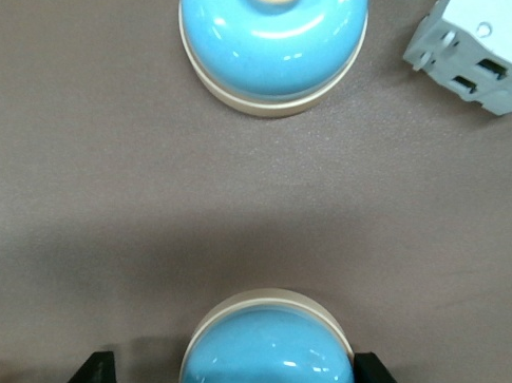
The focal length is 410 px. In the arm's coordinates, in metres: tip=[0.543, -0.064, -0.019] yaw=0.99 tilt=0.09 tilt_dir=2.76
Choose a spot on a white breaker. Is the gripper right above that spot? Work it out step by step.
White breaker: pixel (509, 39)
Where the gripper would land: (235, 358)
Gap right in the picture ≈ 0.081 m
Gap up in the picture ≈ 0.107 m
Picture right, in the arm's axes = (cos(yaw), sin(yaw)) = (cos(0.99), sin(0.99)) = (0.549, 0.836)
Picture up, in the arm's axes = (-sin(yaw), cos(yaw)) = (-0.836, 0.549)
Move = gap right × picture right + gap up × picture up = 0.081 × (0.549, 0.836) + 0.107 × (-0.836, 0.549) = (-0.045, 0.126) m
Target = tip + move = (0.543, -0.064) + (-0.045, 0.126) = (0.498, 0.062) m
Distance to move = √((-0.045)² + 0.126²) = 0.134 m
Lined up (within 0.02 m)? 0.134 ≥ 0.02, so no
